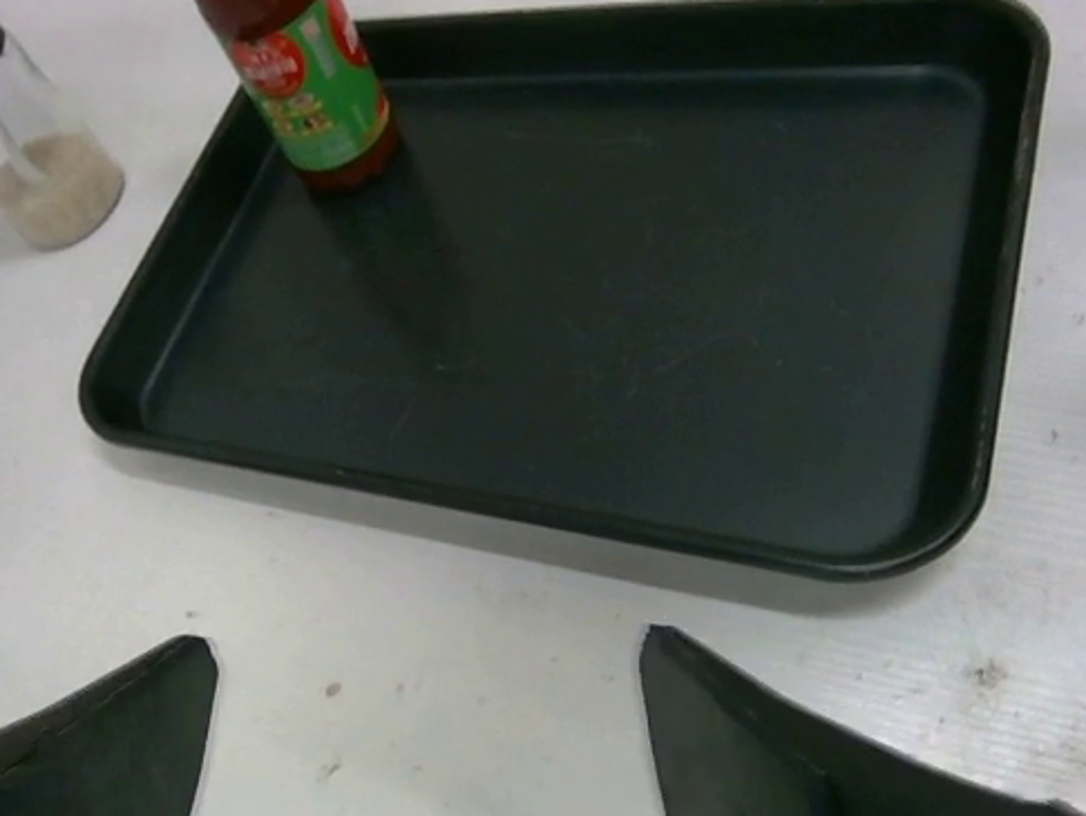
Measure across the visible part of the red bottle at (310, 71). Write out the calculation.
True size ≈ 5.0 cm
Edge pixels: (255, 102), (360, 43)
Size in the image = √((360 − 255)² + (102 − 43)²) = 120 px
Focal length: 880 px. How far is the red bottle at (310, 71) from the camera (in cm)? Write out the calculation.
Depth = focal length × true size / size in the image = 880 × 5.0 / 120 = 36.7 cm
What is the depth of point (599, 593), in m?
0.288
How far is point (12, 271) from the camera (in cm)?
46.3
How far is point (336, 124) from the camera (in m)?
0.372
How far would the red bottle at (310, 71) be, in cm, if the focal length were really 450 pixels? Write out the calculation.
Depth = focal length × true size / size in the image = 450 × 5.0 / 120 = 18.8 cm
